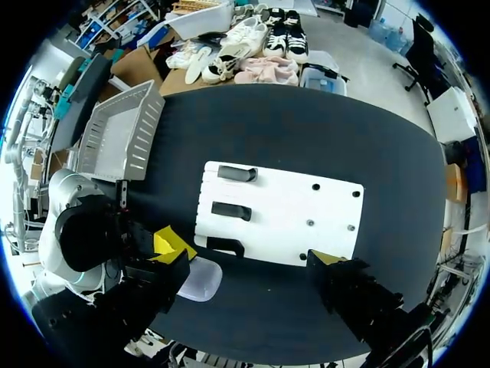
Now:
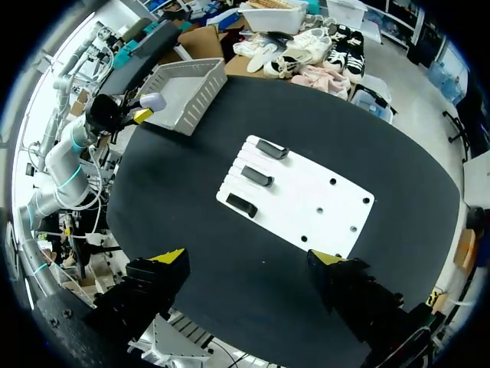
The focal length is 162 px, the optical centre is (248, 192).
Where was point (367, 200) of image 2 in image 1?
[358, 193]
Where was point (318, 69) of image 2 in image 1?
[260, 59]
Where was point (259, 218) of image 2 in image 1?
[249, 253]
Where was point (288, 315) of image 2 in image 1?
[312, 324]
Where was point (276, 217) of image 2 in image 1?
[267, 246]
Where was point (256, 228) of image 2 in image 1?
[251, 263]
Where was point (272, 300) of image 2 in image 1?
[292, 319]
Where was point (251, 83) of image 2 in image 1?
[192, 97]
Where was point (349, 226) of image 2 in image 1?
[346, 226]
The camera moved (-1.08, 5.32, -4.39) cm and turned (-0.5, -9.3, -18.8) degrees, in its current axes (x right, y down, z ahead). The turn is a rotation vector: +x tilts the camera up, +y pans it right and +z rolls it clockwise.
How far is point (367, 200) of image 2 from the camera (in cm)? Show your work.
Same point in image 1: (358, 193)
Lens distortion: too large to triangulate
Estimated depth ≈ 25.0 cm
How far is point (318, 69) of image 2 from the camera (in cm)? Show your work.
Same point in image 1: (260, 59)
Lens distortion: too large to triangulate
Estimated depth ≈ 49.5 cm
